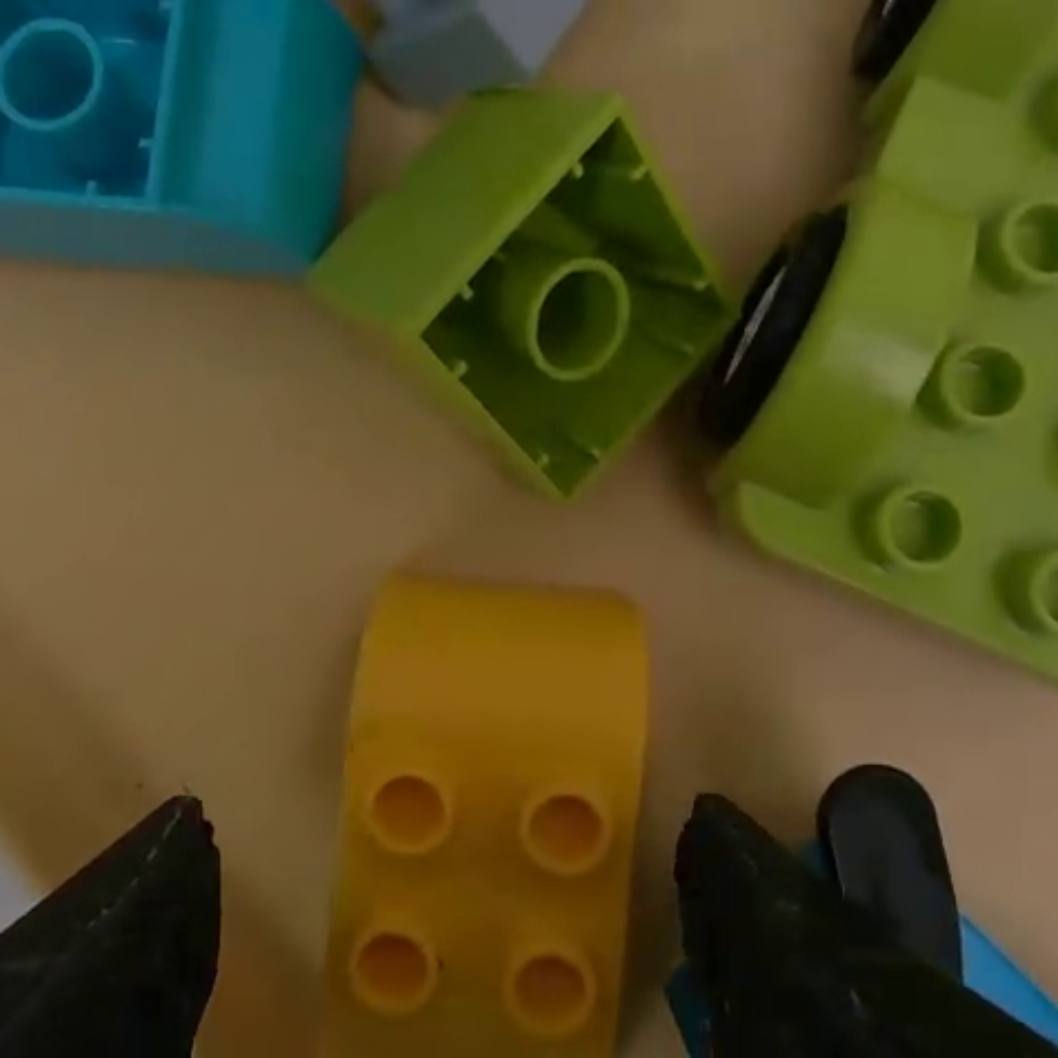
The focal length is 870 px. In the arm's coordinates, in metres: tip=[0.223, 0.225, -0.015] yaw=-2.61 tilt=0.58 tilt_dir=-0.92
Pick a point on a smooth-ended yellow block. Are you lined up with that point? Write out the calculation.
Smooth-ended yellow block: pixel (496, 712)
Going straight down, the gripper lands at: (441, 847)
Error right in the image ~ 0.006 m
Error up in the image ~ 0.015 m
Image right, in the arm's axes = (cos(yaw), sin(yaw)) = (cos(-2.61), sin(-2.61)) = (-0.862, -0.507)
Image up, in the arm's axes = (-sin(yaw), cos(yaw)) = (0.507, -0.862)
Move = error right * image right + error up * image up = 0.006 * (-0.862, -0.507) + 0.015 * (0.507, -0.862) = (0.002, -0.016) m
Goal = tip + move = (0.223, 0.225) + (0.002, -0.016) = (0.225, 0.209) m
Distance to move = sqrt(0.002**2 + (-0.016)**2) = 0.016 m
Lined up (within 0.02 m)? 0.016 < 0.02, so yes
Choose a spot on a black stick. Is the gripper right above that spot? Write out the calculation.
Black stick: pixel (890, 861)
Going straight down, the gripper lands at: (441, 847)
Error right in the image ~ 0.046 m
Error up in the image ~ 0.001 m
Image right, in the arm's axes = (cos(yaw), sin(yaw)) = (cos(-2.61), sin(-2.61)) = (-0.862, -0.507)
Image up, in the arm's axes = (-sin(yaw), cos(yaw)) = (0.507, -0.862)
Move = error right * image right + error up * image up = 0.046 * (-0.862, -0.507) + 0.001 * (0.507, -0.862) = (-0.039, -0.024) m
Goal = tip + move = (0.223, 0.225) + (-0.039, -0.024) = (0.184, 0.201) m
Distance to move = sqrt((-0.039)**2 + (-0.024)**2) = 0.046 m
Lined up (within 0.02 m)? 0.046 >= 0.02, so no
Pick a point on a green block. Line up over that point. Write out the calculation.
Green block: pixel (541, 292)
Going straight down, the gripper lands at: (441, 847)
Error right in the image ~ 0.012 m
Error up in the image ~ 0.059 m
Image right, in the arm's axes = (cos(yaw), sin(yaw)) = (cos(-2.61), sin(-2.61)) = (-0.862, -0.507)
Image up, in the arm's axes = (-sin(yaw), cos(yaw)) = (0.507, -0.862)
Move = error right * image right + error up * image up = 0.012 * (-0.862, -0.507) + 0.059 * (0.507, -0.862) = (0.020, -0.057) m
Goal = tip + move = (0.223, 0.225) + (0.020, -0.057) = (0.243, 0.168) m
Distance to move = sqrt(0.020**2 + (-0.057)**2) = 0.060 m
Lined up already (within 0.02 m)? 0.060 >= 0.02, so no
